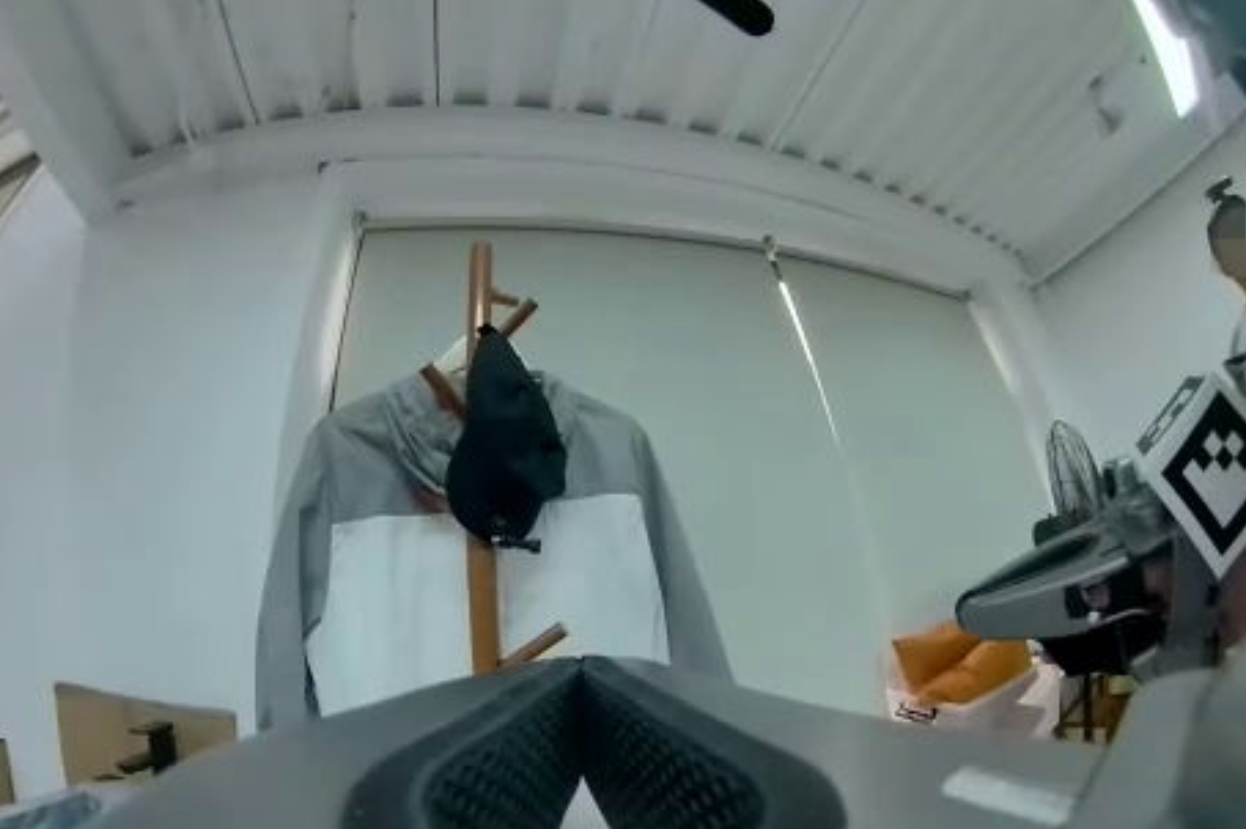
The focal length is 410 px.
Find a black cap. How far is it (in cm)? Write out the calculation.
Position in the image: (506, 457)
Edges: (493, 539), (529, 372)
Size in pixels = √((529 − 493)² + (539 − 372)²) = 171 px
Physical size ≈ 18.9 cm
Depth = focal length × physical size / size in pixels = 410 × 18.9 / 171 = 45.3 cm
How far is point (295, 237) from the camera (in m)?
1.075
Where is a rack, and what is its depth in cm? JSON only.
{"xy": [481, 610], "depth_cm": 42.6}
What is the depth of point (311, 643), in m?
0.347
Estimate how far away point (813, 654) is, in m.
1.119
